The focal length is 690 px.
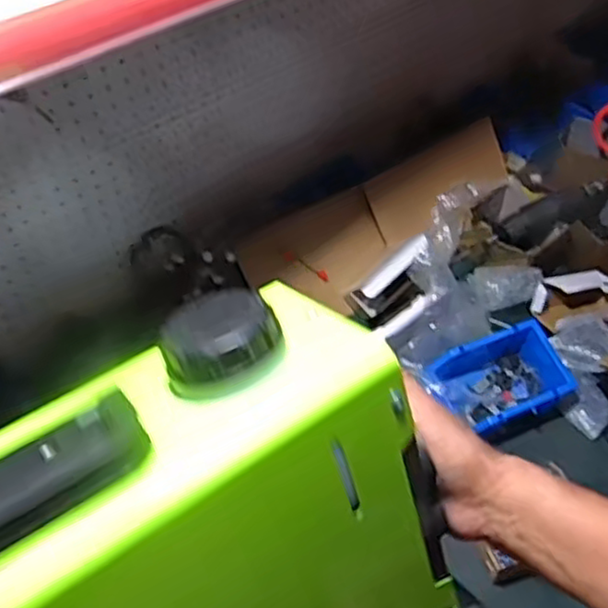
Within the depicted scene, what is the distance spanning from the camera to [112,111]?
0.873 m

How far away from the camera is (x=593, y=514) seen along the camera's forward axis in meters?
0.428

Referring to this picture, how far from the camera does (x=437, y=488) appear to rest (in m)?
0.478

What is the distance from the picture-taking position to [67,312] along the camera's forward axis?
0.995 meters

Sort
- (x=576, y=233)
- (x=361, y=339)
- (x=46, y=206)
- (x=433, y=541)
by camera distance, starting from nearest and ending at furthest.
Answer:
(x=361, y=339) < (x=433, y=541) < (x=46, y=206) < (x=576, y=233)

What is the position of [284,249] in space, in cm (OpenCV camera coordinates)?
(-2.7, -8.6, 106.2)

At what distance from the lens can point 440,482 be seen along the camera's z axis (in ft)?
1.543

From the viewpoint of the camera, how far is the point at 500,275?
1.071m

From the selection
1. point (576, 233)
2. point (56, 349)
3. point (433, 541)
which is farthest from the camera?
point (576, 233)

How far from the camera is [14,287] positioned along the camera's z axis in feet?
3.035

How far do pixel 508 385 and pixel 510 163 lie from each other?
0.518 metres

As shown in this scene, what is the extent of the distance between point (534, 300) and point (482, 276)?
0.310 ft

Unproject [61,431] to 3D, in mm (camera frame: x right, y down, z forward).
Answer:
(-122, 64, 367)

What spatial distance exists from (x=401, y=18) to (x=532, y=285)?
57.0cm

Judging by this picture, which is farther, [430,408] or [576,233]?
[576,233]

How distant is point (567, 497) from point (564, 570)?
0.045 metres

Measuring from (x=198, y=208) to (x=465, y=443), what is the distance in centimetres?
69.1

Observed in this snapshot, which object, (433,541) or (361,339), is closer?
(361,339)

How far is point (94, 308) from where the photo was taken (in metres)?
1.013

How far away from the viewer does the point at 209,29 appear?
900 millimetres

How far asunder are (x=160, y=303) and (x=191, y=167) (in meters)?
0.208

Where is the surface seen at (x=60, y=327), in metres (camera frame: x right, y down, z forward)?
(-0.335, 0.030, 0.997)
